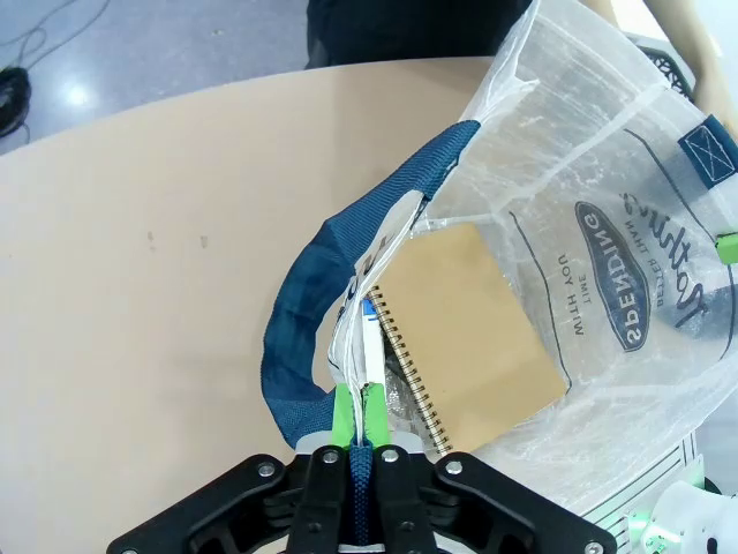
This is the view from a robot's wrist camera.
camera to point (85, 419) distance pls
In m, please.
0.312 meters
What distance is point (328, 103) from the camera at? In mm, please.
426 millimeters
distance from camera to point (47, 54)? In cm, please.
127.8 centimeters
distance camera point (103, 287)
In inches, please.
13.5 inches
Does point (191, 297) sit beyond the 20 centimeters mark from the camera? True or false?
true
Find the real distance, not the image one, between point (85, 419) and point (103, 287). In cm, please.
12.4 centimeters
